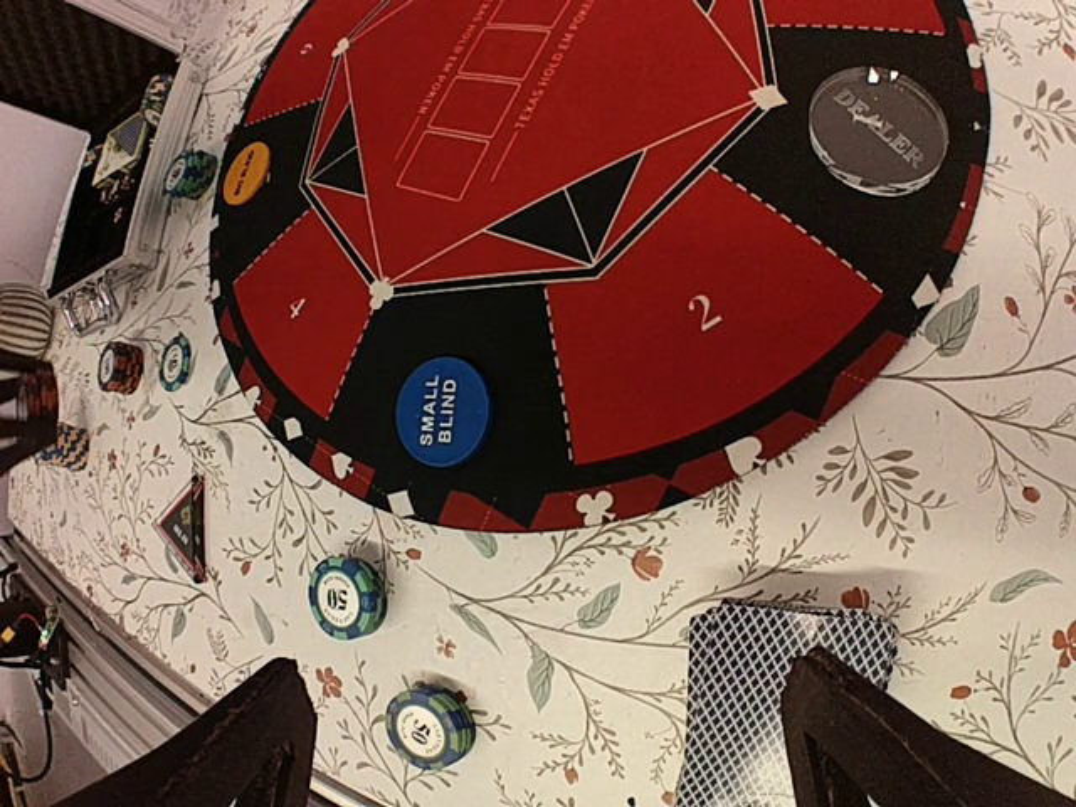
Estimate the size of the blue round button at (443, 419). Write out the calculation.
Physical size: about 4.7 cm
Edges: (443, 358), (443, 466)
Apparent size = 466 - 358 = 108 px
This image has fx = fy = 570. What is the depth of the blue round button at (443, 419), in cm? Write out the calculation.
Distance from the camera = focal length * physical size / apparent size = 570 * 4.7 / 108 = 24.8 cm
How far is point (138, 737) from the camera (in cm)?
33.3
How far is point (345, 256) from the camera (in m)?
0.291
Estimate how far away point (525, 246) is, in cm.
24.7
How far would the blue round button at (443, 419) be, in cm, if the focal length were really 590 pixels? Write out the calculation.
Distance from the camera = focal length * physical size / apparent size = 590 * 4.7 / 108 = 25.7 cm
